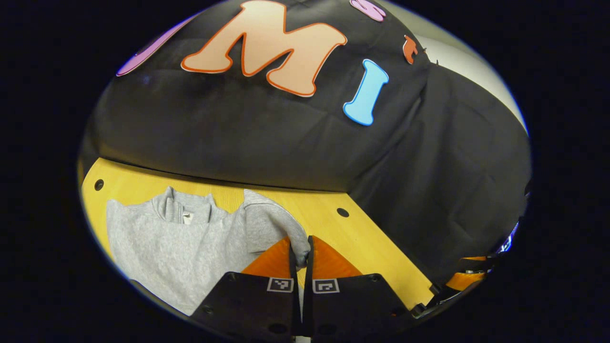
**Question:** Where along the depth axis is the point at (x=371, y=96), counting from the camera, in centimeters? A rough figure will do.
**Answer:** 41 cm

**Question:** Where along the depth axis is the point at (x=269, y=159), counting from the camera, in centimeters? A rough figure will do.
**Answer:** 41 cm

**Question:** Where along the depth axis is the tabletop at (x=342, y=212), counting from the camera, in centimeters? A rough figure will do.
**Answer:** 54 cm

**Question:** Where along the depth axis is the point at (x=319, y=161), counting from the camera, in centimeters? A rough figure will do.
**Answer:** 47 cm

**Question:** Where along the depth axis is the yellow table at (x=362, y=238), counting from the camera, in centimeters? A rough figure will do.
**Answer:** 44 cm

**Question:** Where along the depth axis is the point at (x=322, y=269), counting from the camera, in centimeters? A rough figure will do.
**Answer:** 8 cm

